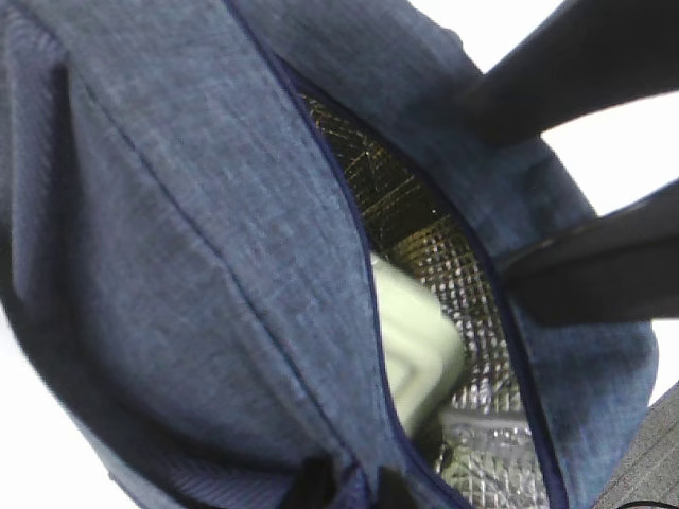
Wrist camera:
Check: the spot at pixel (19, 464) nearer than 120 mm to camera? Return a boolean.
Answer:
false
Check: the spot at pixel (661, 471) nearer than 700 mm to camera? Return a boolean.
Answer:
false
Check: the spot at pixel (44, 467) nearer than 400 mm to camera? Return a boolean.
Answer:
true
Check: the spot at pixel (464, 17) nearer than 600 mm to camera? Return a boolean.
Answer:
true
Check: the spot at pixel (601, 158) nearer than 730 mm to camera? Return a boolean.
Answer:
true
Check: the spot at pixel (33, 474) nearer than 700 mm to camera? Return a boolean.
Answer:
true
